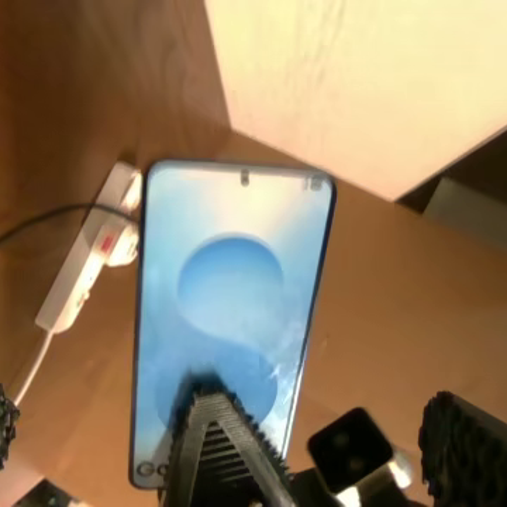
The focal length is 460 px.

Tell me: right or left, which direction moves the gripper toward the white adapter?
left

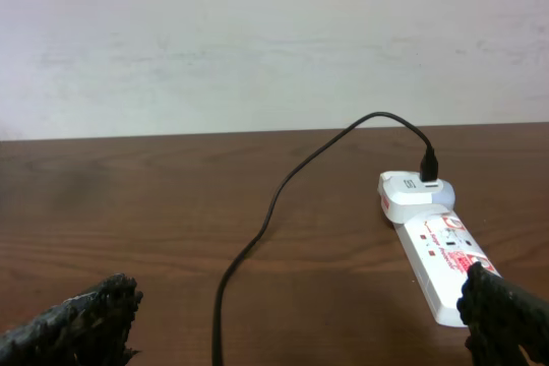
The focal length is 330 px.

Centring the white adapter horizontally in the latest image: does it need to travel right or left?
left

